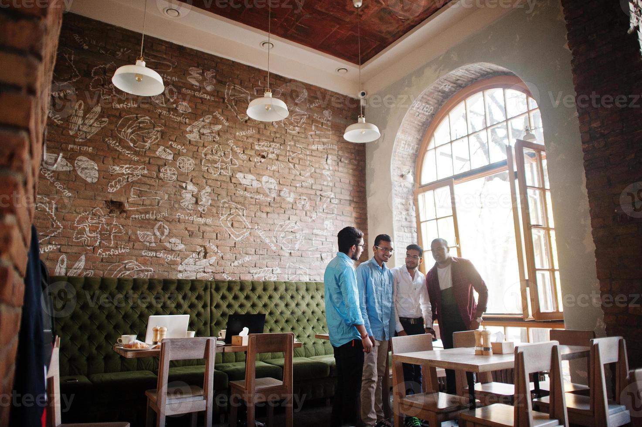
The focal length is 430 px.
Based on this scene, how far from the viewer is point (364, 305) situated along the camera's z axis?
13.1 feet

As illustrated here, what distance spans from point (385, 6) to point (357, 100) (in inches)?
81.1

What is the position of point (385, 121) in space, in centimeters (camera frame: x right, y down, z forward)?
(109, -156, 723)

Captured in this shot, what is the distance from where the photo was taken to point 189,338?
3.31 m

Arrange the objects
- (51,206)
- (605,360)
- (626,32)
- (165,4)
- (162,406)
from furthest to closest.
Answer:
(165,4) → (51,206) → (626,32) → (162,406) → (605,360)

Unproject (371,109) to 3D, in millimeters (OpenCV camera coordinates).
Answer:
(909, -1853, 7594)

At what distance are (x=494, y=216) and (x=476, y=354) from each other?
16.9 ft

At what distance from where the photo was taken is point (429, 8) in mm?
5934

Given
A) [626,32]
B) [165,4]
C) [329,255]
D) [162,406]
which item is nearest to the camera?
[162,406]

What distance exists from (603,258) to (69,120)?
5.89 metres

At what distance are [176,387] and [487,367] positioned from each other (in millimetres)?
2648

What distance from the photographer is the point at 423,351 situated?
3238 millimetres

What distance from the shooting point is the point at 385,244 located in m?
4.14

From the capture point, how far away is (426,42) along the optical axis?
21.8 feet

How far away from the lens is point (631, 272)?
3588 mm

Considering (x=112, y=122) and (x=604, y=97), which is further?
(x=112, y=122)

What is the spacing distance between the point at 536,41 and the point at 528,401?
4474 mm

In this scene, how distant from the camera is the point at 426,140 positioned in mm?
7066

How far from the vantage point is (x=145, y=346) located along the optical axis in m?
3.69

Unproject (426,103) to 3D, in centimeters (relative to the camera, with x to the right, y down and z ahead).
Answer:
(168, -176, 681)

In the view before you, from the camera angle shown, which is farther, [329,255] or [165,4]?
[329,255]

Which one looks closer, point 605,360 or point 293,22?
point 605,360

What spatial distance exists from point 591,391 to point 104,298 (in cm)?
459
